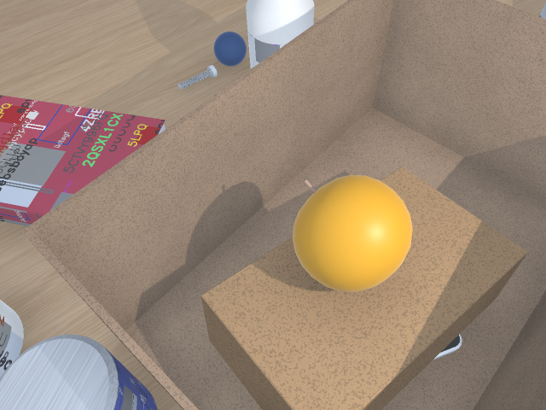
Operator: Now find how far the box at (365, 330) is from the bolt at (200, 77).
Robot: About 40.2 cm
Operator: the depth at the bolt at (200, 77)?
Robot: About 57.3 cm
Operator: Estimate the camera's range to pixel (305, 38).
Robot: About 35.3 cm
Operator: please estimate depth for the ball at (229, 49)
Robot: About 56.6 cm
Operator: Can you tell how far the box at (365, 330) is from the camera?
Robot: About 29.2 cm
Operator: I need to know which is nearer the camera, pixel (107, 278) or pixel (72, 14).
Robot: Pixel (107, 278)
